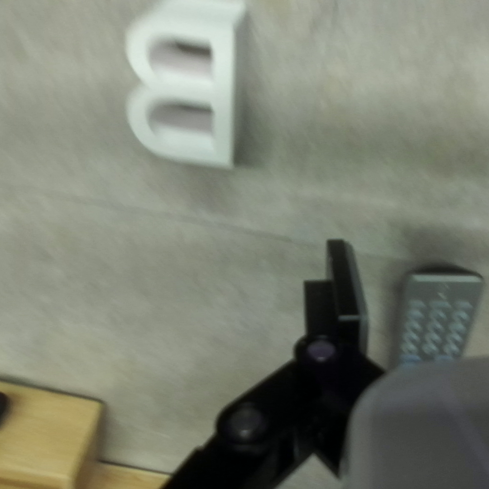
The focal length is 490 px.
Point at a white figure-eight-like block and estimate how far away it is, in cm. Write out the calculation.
Position in the image: (183, 40)
Opposite edges: (139, 77), (236, 84)
Size in pixels = √((236 - 139)² + (84 - 77)²) = 97 px
Real size ≈ 4.4 cm
Distance from the camera = focal length × real size / size in pixels = 490 × 4.4 / 97 = 22.2 cm
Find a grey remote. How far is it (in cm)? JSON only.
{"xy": [442, 291], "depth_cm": 30.6}
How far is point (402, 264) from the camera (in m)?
0.328
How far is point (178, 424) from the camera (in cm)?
48.7
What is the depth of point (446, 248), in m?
0.317
